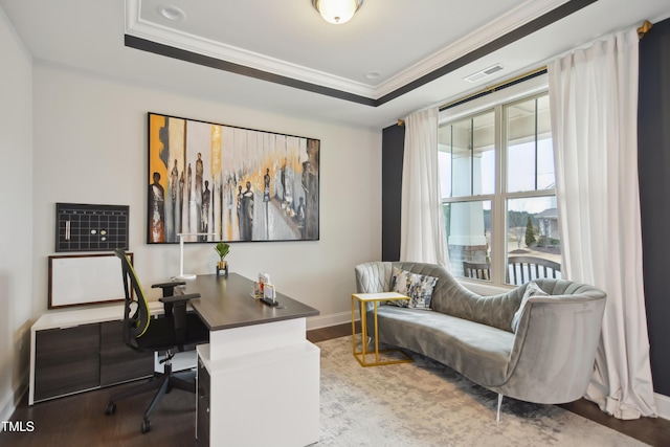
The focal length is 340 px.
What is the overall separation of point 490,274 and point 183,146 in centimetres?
337

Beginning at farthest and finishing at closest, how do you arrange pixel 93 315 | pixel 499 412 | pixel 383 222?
pixel 383 222 > pixel 93 315 > pixel 499 412

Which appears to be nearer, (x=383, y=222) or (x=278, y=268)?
(x=278, y=268)

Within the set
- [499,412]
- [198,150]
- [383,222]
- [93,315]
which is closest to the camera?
[499,412]

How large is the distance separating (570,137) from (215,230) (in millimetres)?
3284

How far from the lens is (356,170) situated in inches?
180

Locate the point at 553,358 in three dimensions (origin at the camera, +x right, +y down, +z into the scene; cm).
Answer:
(138, 85, 213)

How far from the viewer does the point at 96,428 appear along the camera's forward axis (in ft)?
7.00

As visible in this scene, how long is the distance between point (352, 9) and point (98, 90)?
7.70 ft

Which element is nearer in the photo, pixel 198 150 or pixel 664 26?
pixel 664 26

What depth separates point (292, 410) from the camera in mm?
1883

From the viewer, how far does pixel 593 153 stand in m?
2.52

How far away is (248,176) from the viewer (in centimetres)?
369

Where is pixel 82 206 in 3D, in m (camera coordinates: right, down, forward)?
(-2.17, -0.14, 2.89)

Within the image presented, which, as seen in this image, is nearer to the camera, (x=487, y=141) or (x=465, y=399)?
(x=465, y=399)

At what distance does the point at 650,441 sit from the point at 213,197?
3.79 metres

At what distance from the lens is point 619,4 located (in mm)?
2094

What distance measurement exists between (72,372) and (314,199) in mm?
2746

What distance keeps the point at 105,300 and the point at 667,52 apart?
4683 millimetres

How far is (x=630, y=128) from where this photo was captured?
2307 millimetres

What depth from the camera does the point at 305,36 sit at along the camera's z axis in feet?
9.05

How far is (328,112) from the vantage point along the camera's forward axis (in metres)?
4.07

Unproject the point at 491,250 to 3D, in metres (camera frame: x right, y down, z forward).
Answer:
(1.61, 0.28, 3.48)
